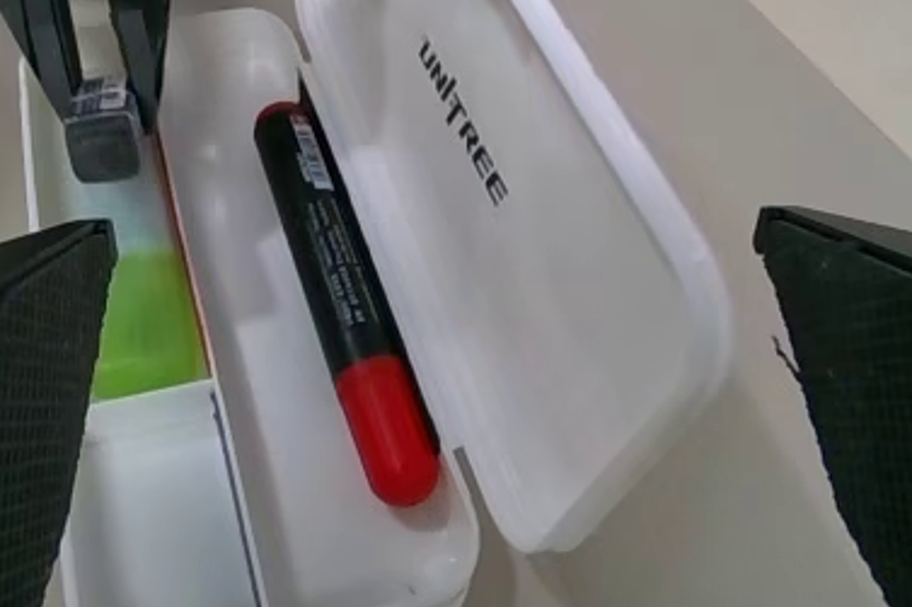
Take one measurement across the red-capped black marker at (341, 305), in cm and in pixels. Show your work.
Real size ≈ 1.8 cm
Endpoints: (312, 316), (381, 291)
Size in pixels = √((381 − 312)² + (316 − 291)²) = 73 px
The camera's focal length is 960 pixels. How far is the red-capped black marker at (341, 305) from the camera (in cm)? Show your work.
Depth = focal length × real size / size in pixels = 960 × 1.8 / 73 = 23.7 cm
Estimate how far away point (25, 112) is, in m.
0.273
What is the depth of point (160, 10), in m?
0.260
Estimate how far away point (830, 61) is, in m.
0.332
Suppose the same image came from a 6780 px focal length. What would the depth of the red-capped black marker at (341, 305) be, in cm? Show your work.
Depth = focal length × real size / size in pixels = 6780 × 1.8 / 73 = 167.2 cm
